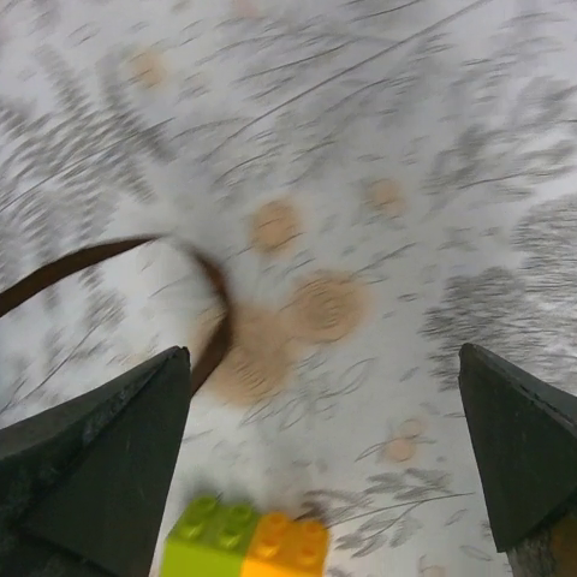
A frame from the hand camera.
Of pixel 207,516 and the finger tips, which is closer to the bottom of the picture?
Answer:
pixel 207,516
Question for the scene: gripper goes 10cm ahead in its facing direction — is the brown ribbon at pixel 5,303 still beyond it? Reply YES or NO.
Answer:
NO
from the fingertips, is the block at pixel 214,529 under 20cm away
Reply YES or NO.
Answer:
YES
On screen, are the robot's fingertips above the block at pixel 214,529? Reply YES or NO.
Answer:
YES
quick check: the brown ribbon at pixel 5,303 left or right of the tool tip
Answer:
left
